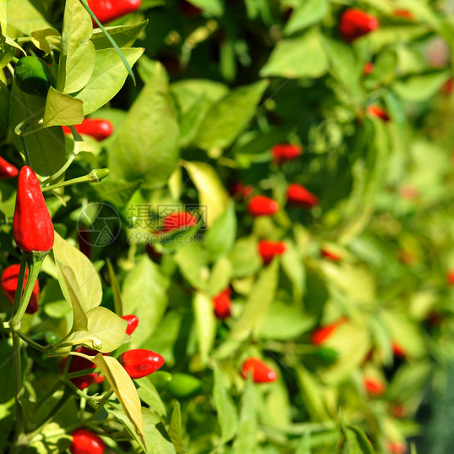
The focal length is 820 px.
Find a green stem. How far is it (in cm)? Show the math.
Location: (84, 179)
Edge pixels: (42, 189), (109, 172)
Apparent size = sqrt((109 - 42)^2 + (189 - 172)^2) = 69 px
Real size: about 2.5 cm
Distance = focal length * real size / apparent size = 820 * 2.5 / 69 = 29.7 cm
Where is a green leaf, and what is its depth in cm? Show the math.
Location: (148, 136)
Edge pixels: (143, 185), (162, 66)
Apparent size = sqrt((162 - 143)^2 + (185 - 66)^2) = 121 px
Real size: about 5.4 cm
Distance = focal length * real size / apparent size = 820 * 5.4 / 121 = 36.6 cm
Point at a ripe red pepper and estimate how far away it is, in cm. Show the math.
Location: (31, 216)
Edge pixels: (25, 166), (36, 251)
Apparent size = sqrt((36 - 25)^2 + (251 - 166)^2) = 86 px
Real size: about 3.0 cm
Distance = focal length * real size / apparent size = 820 * 3.0 / 86 = 28.6 cm
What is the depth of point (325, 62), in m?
0.456
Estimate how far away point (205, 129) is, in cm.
43.1
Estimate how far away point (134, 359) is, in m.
0.317
